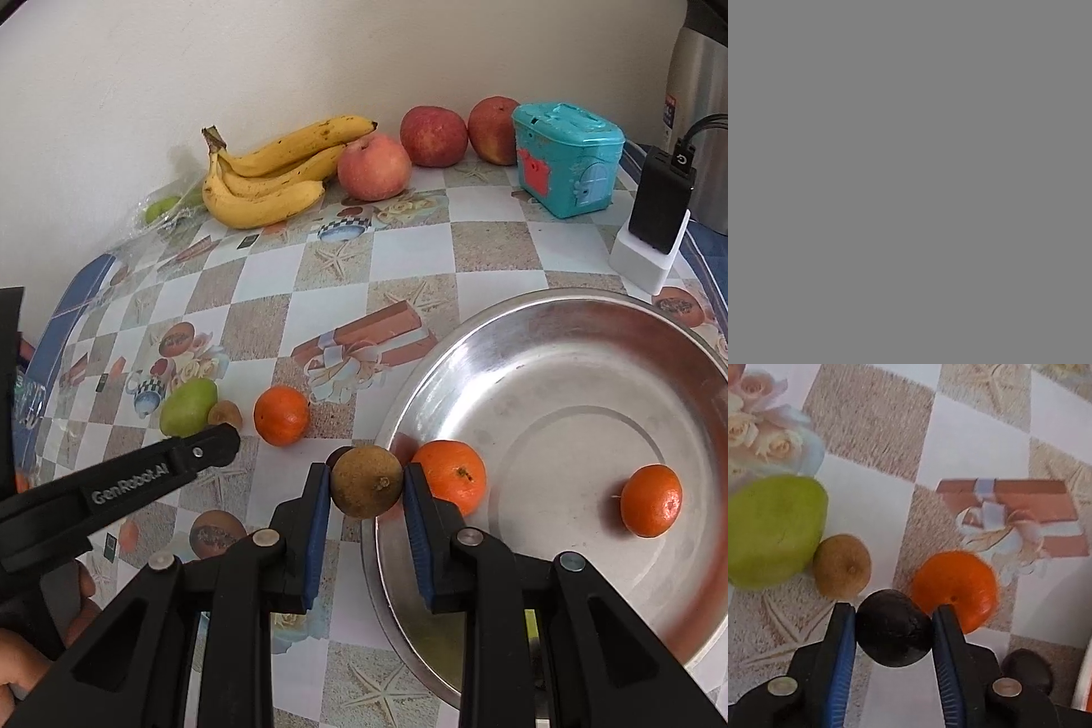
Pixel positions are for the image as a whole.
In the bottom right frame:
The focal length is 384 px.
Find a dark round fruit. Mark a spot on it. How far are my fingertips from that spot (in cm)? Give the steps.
Where the fingertips would meet: pixel (888, 613), depth ≈ 13.1 cm
Dark round fruit: pixel (894, 628), depth ≈ 11.5 cm
Forward = object depth - fingertip depth = 11.5 - 13.1 = -1.6 cm
Right of the fingertips ≈ 0.2 cm
Down from the fingertips ≈ 0.1 cm
Straight-line distance = √(forward² + right² + down²) = √((-1.6)² + 0.2² + 0.1²) = 1.6 cm
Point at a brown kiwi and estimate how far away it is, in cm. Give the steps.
Pixel: (843, 565)
Edges: (811, 568), (871, 568)
Size in pixels = 871 - 811 = 60 px
Actual size ≈ 2.4 cm
Depth = focal length · actual size / size in pixels = 384 · 2.4 / 60 = 15.4 cm
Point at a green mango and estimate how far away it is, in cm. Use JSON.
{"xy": [768, 533], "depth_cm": 12.9}
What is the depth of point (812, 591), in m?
0.161
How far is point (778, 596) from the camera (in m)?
0.155
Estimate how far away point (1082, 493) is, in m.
0.227
